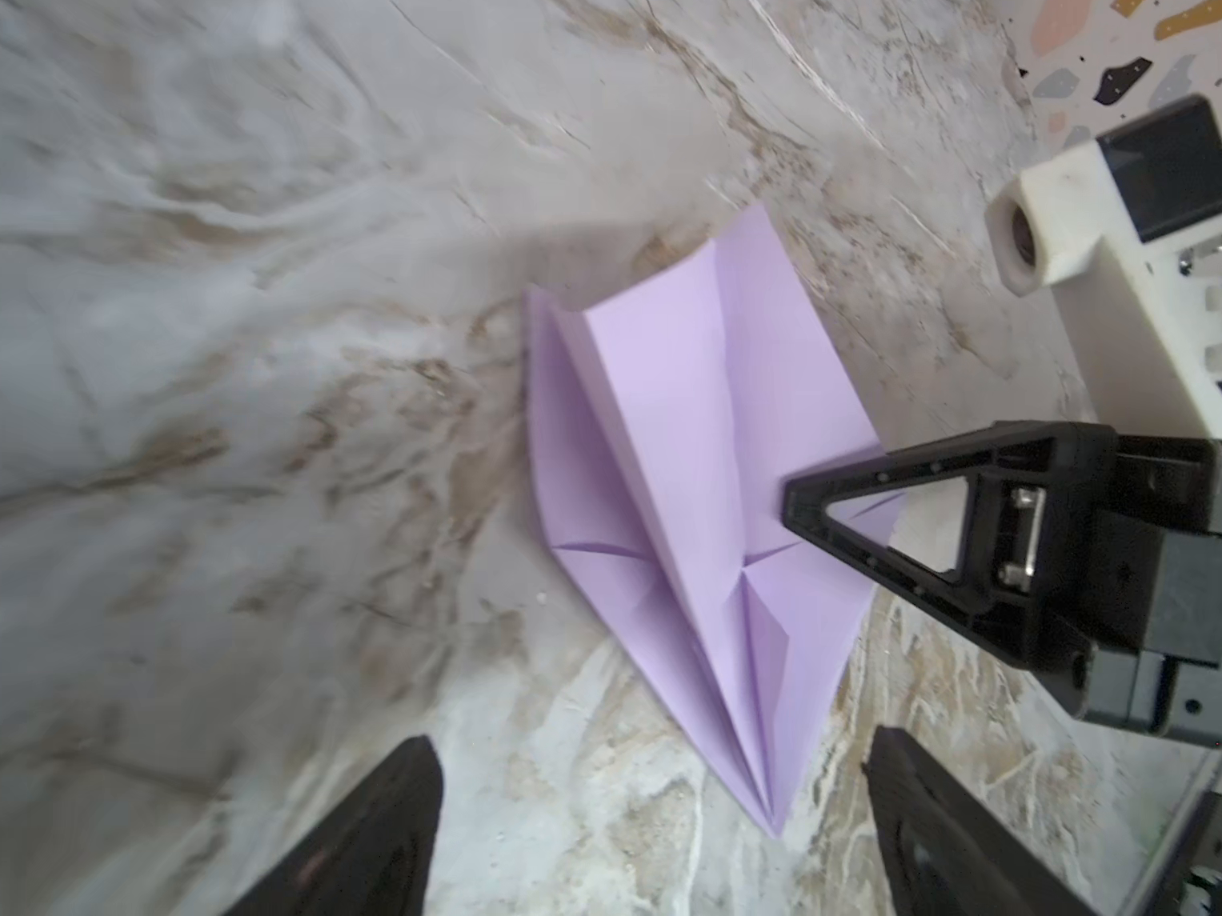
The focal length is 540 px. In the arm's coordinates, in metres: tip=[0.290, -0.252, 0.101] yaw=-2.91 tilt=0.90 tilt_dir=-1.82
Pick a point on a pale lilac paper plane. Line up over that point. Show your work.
Pale lilac paper plane: at (691, 394)
Where the gripper would land: (505, 716)
Offset right in the picture ≈ 0.035 m
Offset up in the picture ≈ 0.088 m
Picture right, in the arm's axes = (cos(yaw), sin(yaw)) = (cos(-2.91), sin(-2.91)) = (-0.973, -0.230)
Picture up, in the arm's axes = (-sin(yaw), cos(yaw)) = (0.230, -0.973)
Move = offset right * picture right + offset up * picture up = 0.035 * (-0.973, -0.230) + 0.088 * (0.230, -0.973) = (-0.014, -0.094) m
Target = tip + move = (0.290, -0.252) + (-0.014, -0.094) = (0.276, -0.346) m
Length of the move = sqrt((-0.014)^2 + (-0.094)^2) = 0.095 m
Lined up before the move (within 0.02 m)? 0.095 >= 0.02, so no
